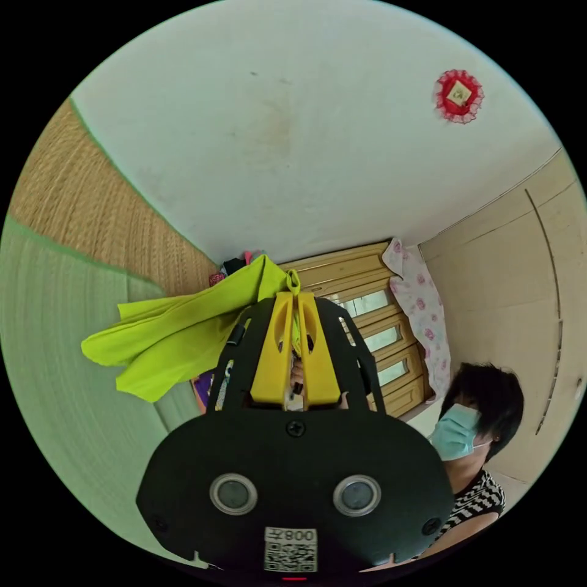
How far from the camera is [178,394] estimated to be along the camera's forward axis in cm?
40.5

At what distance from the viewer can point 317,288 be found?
165.3cm

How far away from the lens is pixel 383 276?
1.715 metres

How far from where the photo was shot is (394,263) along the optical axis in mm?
1695

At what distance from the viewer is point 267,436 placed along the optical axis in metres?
0.045

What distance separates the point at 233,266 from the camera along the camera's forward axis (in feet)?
3.362

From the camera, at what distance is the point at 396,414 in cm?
149.4

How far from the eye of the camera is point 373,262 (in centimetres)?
172.7
